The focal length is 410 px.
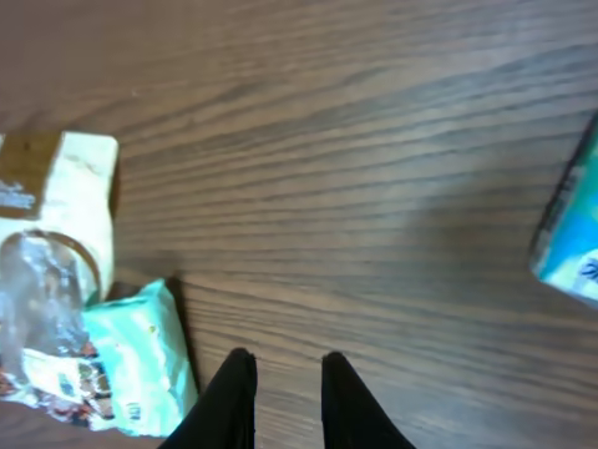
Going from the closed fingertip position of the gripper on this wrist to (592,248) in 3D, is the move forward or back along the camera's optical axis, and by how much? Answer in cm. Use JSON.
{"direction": "forward", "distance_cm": 5.8}

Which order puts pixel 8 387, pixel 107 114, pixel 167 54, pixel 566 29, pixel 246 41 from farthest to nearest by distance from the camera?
pixel 8 387 → pixel 107 114 → pixel 167 54 → pixel 246 41 → pixel 566 29

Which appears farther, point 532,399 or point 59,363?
point 59,363

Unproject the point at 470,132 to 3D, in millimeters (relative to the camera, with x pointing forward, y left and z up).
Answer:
(188, -80, 43)

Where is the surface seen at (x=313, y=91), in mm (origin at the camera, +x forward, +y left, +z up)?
(216, -8, 71)

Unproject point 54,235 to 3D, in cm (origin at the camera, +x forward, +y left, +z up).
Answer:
(28.2, 17.2, -0.7)

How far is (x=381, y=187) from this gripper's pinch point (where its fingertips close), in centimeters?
13.4

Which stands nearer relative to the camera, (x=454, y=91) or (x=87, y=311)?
(x=454, y=91)

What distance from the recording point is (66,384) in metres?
0.301

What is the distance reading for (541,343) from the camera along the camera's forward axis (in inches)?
7.53

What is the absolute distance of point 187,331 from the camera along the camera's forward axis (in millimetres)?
282

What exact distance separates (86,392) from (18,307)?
82mm

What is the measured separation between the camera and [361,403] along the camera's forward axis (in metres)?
0.068

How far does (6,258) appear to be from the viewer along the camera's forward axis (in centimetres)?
29.1

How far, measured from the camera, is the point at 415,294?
212 mm

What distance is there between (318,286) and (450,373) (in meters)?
0.084

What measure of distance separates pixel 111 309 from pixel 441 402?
0.207 m

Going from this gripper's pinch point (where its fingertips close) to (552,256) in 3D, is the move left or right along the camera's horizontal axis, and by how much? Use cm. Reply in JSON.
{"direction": "right", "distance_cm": 10.2}

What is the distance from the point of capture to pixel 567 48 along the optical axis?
168mm

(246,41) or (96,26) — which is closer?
(246,41)

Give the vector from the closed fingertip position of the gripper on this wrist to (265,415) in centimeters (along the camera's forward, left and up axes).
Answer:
(17.2, 2.2, -9.2)

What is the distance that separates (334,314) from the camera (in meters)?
0.233

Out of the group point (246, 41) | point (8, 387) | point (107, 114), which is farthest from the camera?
point (8, 387)

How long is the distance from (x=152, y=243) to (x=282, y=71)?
0.147 meters

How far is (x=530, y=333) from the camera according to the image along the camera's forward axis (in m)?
0.193

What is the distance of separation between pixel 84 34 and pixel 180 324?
8.26 inches

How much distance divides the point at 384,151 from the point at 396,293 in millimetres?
75
